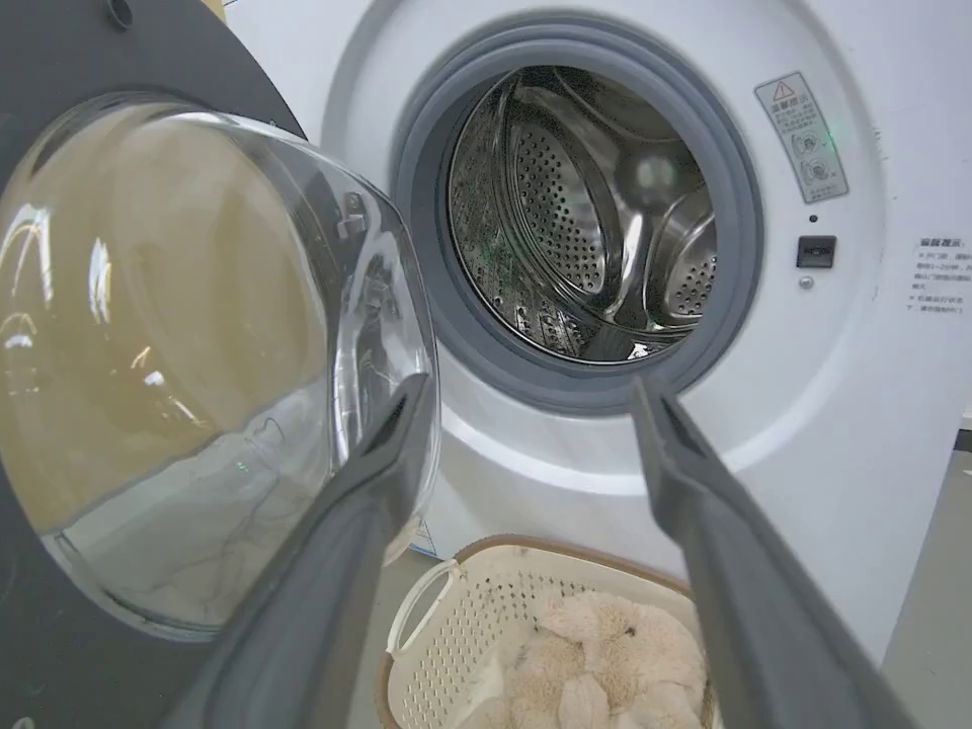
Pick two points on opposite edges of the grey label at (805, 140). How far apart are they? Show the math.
Physical size ≈ 8.3 cm
Opposite edges: (777, 79), (832, 197)
Size in the image = √((832 − 777)² + (197 − 79)²) = 130 px
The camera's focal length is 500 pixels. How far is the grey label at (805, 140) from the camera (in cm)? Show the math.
Distance = focal length × physical size / size in the image = 500 × 8.3 / 130 = 31.9 cm
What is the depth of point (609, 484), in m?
0.52
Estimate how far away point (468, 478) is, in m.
0.62
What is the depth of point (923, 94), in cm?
26.0
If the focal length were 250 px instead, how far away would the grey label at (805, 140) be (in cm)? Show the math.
Distance = focal length × physical size / size in the image = 250 × 8.3 / 130 = 16.0 cm
